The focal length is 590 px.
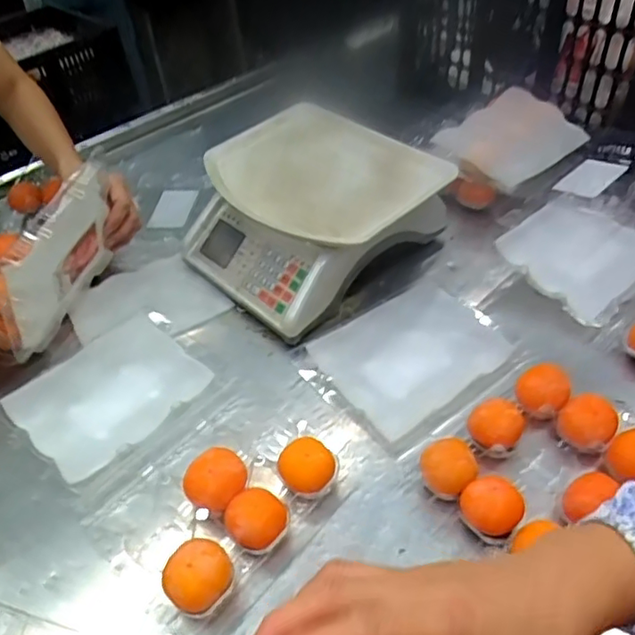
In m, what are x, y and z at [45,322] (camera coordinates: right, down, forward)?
(-0.314, 0.006, 0.684)

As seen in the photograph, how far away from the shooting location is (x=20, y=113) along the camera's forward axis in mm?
848

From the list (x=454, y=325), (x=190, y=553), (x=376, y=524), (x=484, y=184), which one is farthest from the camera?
(x=484, y=184)

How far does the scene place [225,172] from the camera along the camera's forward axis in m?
0.773

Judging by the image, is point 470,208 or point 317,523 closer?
point 317,523

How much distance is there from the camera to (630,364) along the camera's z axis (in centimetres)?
65.5

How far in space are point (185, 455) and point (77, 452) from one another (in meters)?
0.114

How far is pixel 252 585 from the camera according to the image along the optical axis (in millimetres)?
529

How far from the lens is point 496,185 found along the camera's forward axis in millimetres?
815

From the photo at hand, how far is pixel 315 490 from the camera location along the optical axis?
0.551 meters

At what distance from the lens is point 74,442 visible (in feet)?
2.064

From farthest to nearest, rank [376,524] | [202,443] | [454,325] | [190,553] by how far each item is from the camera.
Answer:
[454,325], [202,443], [376,524], [190,553]

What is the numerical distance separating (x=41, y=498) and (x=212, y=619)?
215 millimetres

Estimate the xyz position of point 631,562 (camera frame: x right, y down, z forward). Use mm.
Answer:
(153, 119, 289)

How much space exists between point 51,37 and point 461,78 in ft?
4.179

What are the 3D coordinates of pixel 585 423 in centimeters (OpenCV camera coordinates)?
(25.4, 10.0, 56.3)

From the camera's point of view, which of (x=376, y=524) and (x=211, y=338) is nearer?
(x=376, y=524)

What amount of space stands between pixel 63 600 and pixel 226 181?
0.495m

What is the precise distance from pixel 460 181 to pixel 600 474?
442 millimetres

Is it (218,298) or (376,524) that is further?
(218,298)

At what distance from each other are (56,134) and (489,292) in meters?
0.633

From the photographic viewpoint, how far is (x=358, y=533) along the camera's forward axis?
551mm

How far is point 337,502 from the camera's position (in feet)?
1.890
